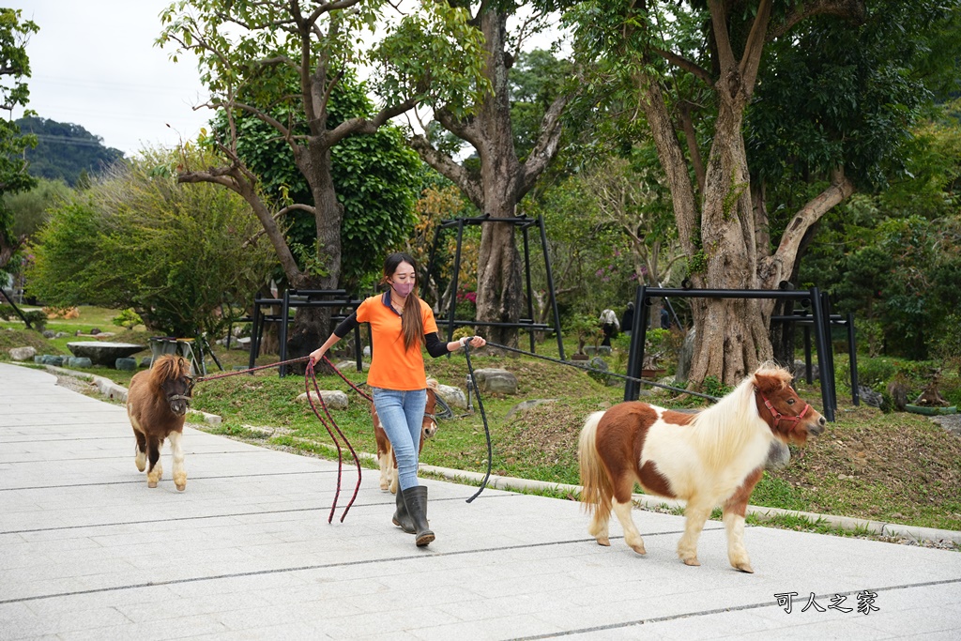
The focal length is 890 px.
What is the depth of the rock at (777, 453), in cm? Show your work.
Opposite edges: (782, 441), (773, 471)
Physical span ≈ 19.8 cm
Span in the image = sqrt((782 - 773)^2 + (471 - 441)^2) = 31 px
Depth = focal length * physical span / span in the image = 890 * 19.8 / 31 = 568.5 cm
